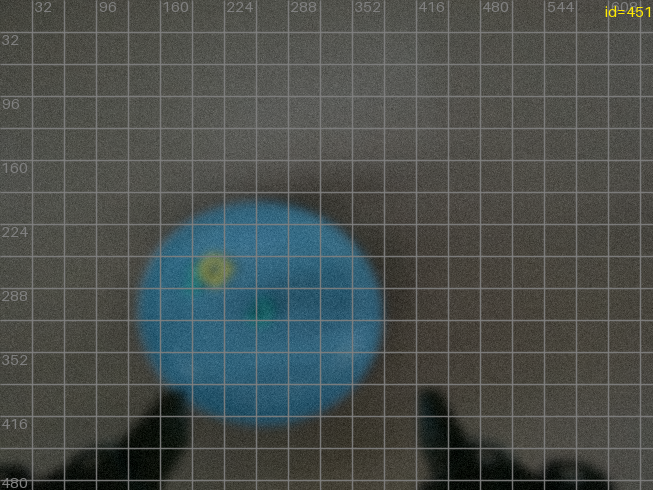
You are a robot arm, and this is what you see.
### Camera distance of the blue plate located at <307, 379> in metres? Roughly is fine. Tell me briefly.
Estimated at 0.36 metres.

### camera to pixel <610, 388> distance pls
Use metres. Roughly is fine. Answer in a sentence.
The camera is 0.39 metres from pixel <610, 388>.

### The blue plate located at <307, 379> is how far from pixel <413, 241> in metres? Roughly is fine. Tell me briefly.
Roughly 0.16 metres.

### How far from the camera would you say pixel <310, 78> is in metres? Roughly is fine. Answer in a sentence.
Its depth is about 0.31 metres.

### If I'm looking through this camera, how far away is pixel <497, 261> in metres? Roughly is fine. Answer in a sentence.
It's roughly 0.35 metres from the lens.

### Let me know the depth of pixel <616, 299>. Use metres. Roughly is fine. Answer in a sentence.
Pixel <616, 299> sits about 0.37 metres away.

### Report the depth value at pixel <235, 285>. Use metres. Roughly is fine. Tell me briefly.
Looks like 0.34 metres.

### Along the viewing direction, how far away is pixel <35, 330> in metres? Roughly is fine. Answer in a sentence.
That's 0.35 metres.

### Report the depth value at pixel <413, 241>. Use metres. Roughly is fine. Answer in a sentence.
It's about 0.34 metres away.

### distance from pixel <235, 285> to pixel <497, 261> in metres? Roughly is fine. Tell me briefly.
0.23 metres or so.

